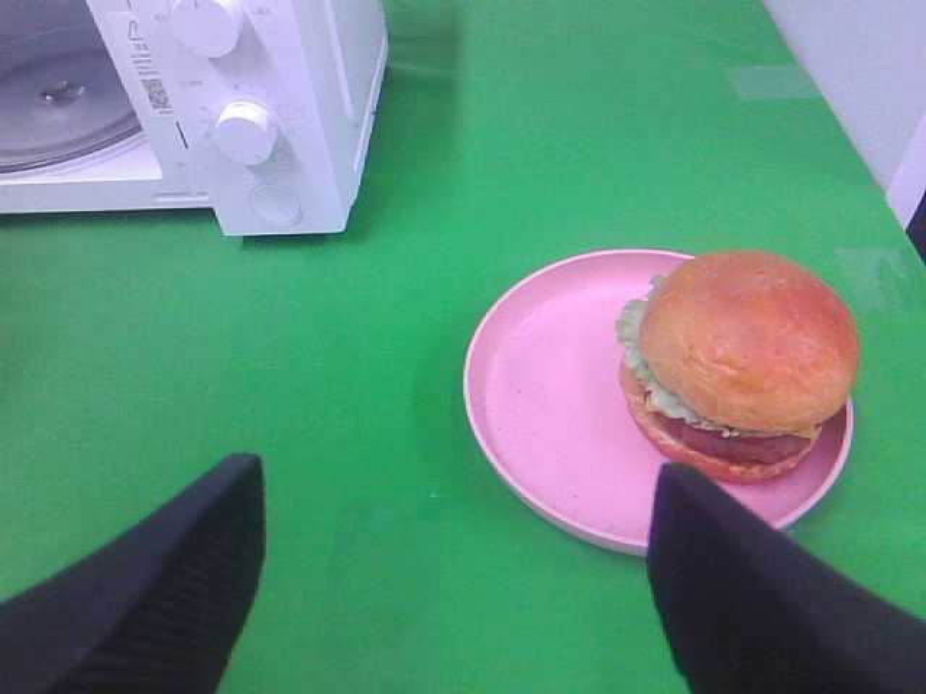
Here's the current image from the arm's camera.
In camera coordinates, the burger has a depth of 33.5cm.
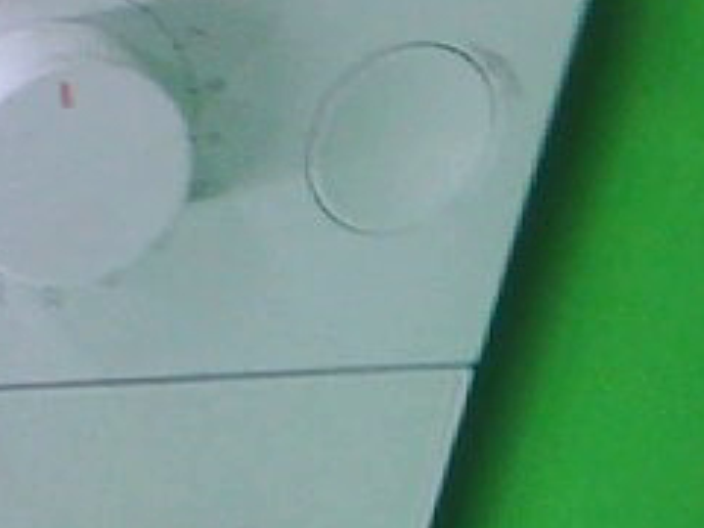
In camera coordinates, the button has a depth of 24.2cm.
